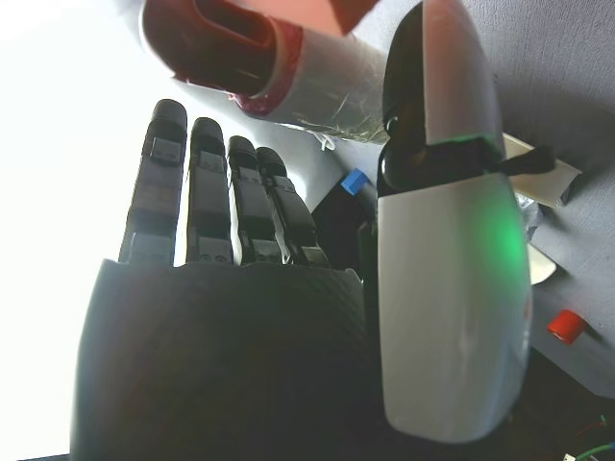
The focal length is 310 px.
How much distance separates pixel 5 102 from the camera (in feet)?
0.821

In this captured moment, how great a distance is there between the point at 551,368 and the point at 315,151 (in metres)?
0.680

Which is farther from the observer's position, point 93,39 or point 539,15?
point 93,39

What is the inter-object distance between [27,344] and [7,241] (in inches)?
5.18

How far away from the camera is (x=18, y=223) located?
0.292m

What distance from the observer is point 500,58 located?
0.483 feet

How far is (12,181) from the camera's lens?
0.908 feet

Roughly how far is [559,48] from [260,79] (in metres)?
0.130

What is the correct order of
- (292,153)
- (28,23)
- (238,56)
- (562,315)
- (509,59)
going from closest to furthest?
(238,56)
(509,59)
(28,23)
(562,315)
(292,153)

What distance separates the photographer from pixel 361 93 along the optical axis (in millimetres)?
114

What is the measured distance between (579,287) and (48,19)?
0.538 meters

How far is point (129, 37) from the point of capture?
28.2cm

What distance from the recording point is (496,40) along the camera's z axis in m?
0.141

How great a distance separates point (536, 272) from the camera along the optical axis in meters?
0.292

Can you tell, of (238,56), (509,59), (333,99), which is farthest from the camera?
(509,59)

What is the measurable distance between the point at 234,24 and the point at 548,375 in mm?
846

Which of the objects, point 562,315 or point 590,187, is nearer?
point 590,187

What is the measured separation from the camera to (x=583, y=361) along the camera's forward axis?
467 millimetres

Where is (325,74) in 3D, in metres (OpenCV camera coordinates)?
(0.005, -0.057, 0.100)

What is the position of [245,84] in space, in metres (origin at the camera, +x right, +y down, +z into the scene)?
(-0.019, -0.050, 0.092)

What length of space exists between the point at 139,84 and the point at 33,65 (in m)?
0.088

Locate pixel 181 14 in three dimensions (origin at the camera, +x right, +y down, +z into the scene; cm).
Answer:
(-3.3, -6.0, 7.5)

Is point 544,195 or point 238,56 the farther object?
point 544,195
